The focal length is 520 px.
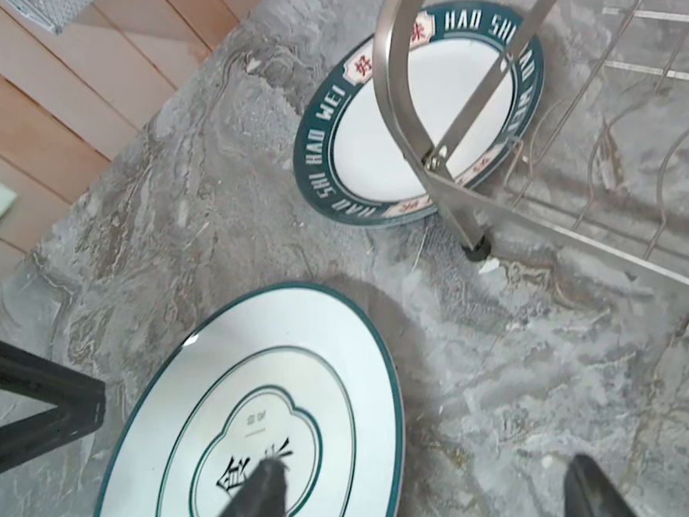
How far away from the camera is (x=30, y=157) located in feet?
2.169

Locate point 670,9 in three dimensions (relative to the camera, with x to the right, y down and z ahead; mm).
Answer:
(223, -158, 311)

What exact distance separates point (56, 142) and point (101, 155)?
4.8cm

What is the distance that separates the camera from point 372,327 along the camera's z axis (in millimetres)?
308

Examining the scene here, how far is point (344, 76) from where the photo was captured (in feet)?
1.505

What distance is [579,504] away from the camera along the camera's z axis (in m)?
0.085

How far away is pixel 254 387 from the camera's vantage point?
360mm

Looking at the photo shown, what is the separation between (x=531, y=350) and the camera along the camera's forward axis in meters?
0.270

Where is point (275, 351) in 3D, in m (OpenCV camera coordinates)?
(-0.041, 0.054, 0.362)

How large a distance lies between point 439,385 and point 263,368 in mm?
124

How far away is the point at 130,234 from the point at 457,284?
1.180 ft

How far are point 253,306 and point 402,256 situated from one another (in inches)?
4.22

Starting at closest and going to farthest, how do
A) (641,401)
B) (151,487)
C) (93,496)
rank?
(641,401) → (151,487) → (93,496)

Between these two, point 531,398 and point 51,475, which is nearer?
point 531,398

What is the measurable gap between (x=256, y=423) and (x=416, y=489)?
11.5 cm

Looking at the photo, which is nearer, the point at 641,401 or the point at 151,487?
the point at 641,401

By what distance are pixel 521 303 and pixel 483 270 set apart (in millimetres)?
33

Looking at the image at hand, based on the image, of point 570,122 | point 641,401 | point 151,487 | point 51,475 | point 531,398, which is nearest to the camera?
point 641,401

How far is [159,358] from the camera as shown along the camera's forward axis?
0.435m

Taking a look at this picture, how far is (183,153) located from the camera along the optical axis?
0.575 m

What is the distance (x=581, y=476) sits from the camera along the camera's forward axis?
3.43 inches

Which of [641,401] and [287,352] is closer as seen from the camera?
[641,401]

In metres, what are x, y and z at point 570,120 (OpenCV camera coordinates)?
(0.149, -0.085, 0.319)
